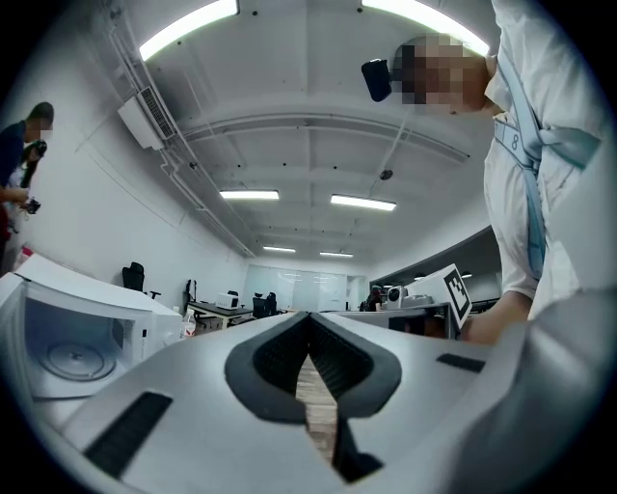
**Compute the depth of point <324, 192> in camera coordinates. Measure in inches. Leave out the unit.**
132.0

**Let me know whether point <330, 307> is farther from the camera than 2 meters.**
yes

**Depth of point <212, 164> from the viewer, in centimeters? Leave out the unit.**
266.5

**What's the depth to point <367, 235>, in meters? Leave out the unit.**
5.140

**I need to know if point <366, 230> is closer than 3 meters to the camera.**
no

